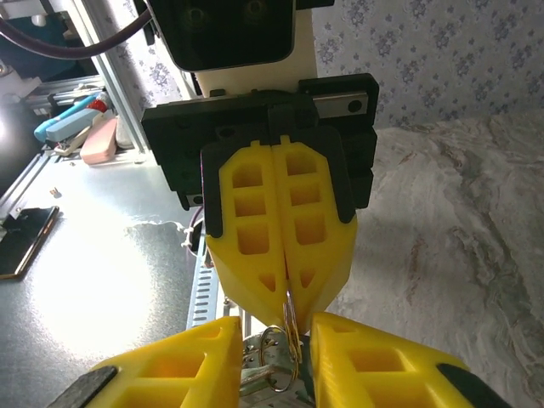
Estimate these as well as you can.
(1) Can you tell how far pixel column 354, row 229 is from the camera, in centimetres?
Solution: 10.8
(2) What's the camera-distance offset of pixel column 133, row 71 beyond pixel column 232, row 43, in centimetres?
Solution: 56.6
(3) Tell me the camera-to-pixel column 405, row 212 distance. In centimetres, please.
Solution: 54.0
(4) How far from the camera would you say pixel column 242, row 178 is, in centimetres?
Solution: 12.1
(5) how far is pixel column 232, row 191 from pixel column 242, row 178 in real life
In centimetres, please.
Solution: 0.9
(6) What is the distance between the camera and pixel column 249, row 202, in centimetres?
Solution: 11.5
